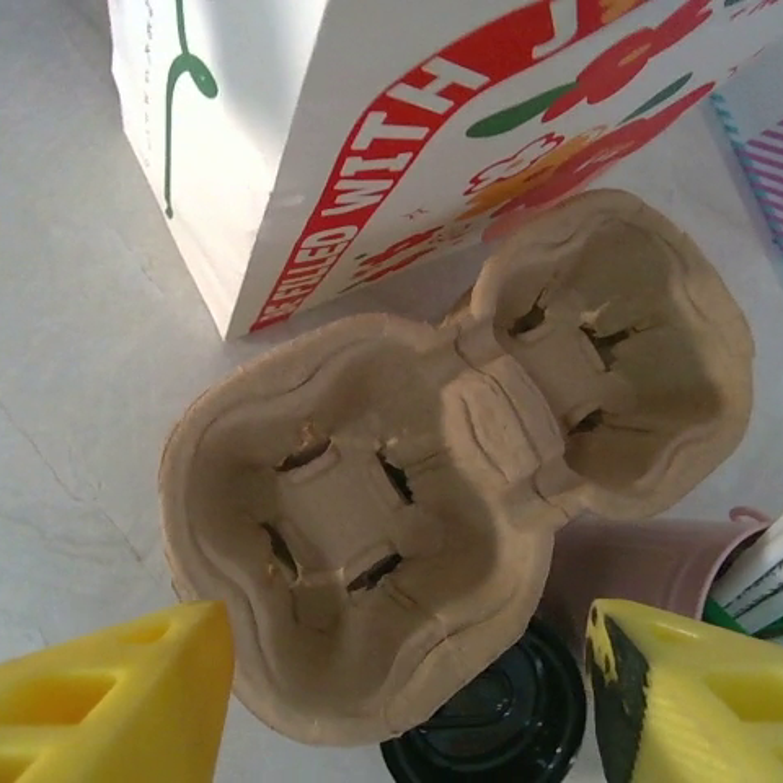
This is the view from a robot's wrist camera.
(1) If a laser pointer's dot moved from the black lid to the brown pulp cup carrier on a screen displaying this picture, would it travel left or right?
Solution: left
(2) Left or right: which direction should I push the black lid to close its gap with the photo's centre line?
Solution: left
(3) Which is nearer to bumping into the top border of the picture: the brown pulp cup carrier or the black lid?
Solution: the brown pulp cup carrier
